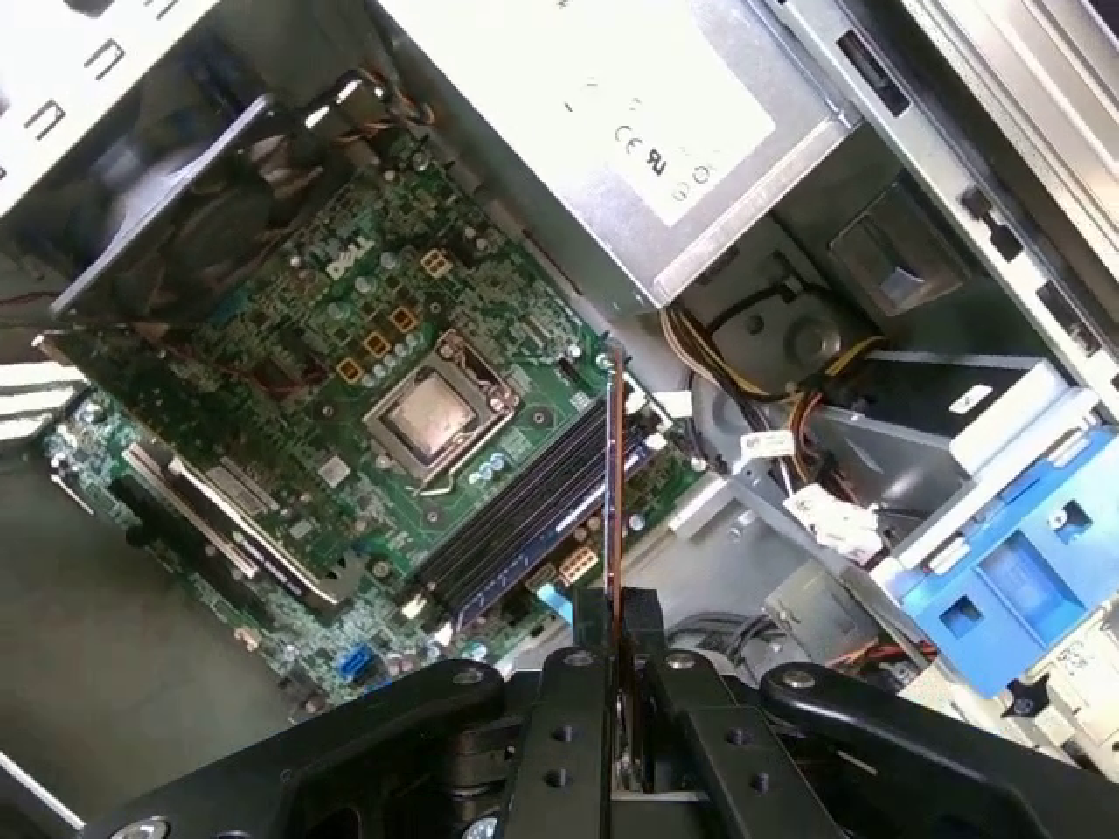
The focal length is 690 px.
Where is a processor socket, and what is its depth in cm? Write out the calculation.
Pixel: (448, 406)
Edge pixels: (394, 458), (489, 363)
Size in the image = √((489 − 394)² + (458 − 363)²) = 134 px
Physical size ≈ 6.8 cm
Depth = focal length × physical size ÷ size in the image = 690 × 6.8 ÷ 134 = 35.0 cm
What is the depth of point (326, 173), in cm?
26.6
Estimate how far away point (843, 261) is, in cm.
20.7
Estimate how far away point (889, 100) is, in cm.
19.1
